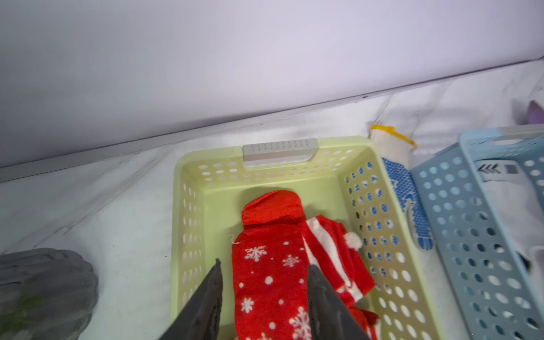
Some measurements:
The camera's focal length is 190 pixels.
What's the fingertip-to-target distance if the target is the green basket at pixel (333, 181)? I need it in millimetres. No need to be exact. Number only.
205
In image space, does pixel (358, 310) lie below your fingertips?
yes
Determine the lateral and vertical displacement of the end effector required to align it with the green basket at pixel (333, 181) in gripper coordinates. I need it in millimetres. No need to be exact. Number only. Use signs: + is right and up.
(94, -52)
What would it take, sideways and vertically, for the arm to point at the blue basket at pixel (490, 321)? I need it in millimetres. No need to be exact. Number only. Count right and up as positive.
(235, -139)
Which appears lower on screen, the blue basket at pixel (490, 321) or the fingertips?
the blue basket at pixel (490, 321)
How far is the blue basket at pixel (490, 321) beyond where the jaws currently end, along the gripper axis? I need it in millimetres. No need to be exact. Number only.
48
